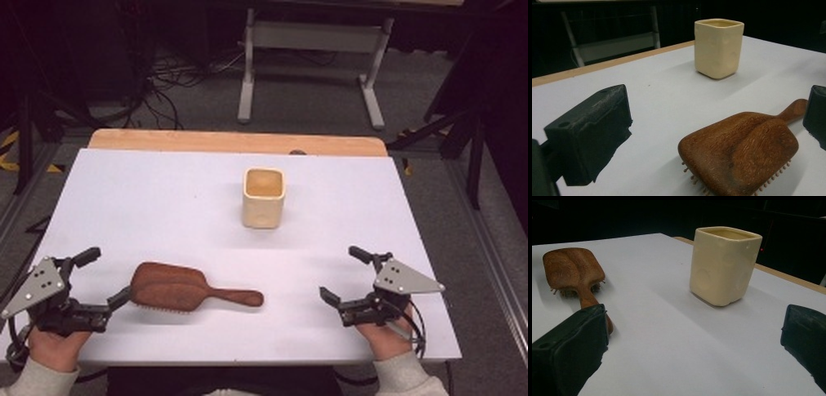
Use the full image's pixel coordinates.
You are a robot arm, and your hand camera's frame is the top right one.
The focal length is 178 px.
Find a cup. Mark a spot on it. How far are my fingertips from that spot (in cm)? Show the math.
Where the fingertips would meet: at (720, 101), depth ≈ 11.2 cm
Cup: at (719, 48), depth ≈ 33.9 cm
Forward = object depth − fingertip depth = 33.9 − 11.2 = 22.7 cm
Right of the fingertips ≈ 1.9 cm
Down from the fingertips ≈ -9.7 cm
Straight-line distance = √(forward² + right² + down²) = √(22.7² + 1.9² + (-9.7)²) = 24.8 cm
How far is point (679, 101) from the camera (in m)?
0.312
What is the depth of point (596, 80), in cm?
36.8
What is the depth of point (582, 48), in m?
1.444
